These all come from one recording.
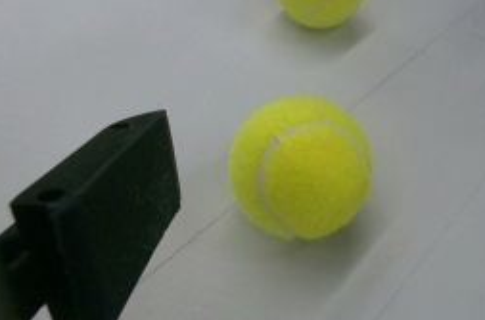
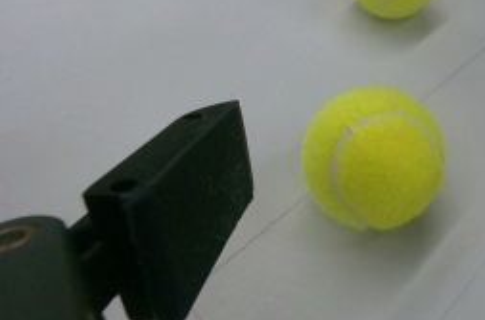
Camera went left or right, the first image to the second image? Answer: left
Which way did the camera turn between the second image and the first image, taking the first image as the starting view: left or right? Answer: left
